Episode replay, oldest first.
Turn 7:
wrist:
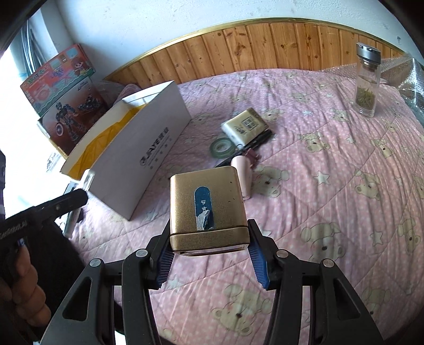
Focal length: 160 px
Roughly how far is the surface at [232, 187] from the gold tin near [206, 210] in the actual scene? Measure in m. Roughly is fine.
~0.02 m
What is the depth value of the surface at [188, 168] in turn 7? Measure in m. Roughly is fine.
~0.30 m
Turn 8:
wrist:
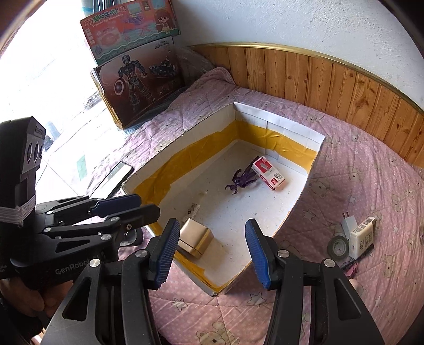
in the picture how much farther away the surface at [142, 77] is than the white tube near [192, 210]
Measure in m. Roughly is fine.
~0.28 m
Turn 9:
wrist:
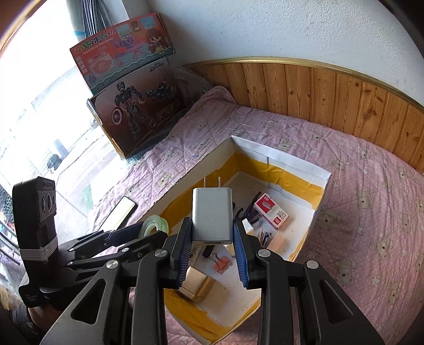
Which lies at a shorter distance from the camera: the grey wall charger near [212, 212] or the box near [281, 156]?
the grey wall charger
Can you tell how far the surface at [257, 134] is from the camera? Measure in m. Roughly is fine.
~0.52 m
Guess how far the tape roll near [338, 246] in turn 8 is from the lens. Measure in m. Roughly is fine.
~0.22 m
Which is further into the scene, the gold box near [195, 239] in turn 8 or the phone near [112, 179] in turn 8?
the phone
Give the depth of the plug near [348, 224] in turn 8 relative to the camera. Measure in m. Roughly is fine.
~0.22 m
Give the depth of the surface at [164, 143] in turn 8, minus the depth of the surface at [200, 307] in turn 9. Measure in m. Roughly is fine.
0.26 m
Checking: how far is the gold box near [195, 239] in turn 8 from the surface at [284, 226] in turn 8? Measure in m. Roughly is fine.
~0.17 m
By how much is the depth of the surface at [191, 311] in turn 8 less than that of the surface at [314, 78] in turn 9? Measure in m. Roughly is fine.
0.17 m
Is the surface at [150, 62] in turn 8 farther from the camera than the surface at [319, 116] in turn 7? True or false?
true
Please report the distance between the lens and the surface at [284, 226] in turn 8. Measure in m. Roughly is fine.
~0.28 m
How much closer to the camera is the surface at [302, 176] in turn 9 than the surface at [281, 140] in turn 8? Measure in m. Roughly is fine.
0.05 m
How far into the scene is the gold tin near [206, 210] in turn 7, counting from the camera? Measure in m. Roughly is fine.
~0.09 m
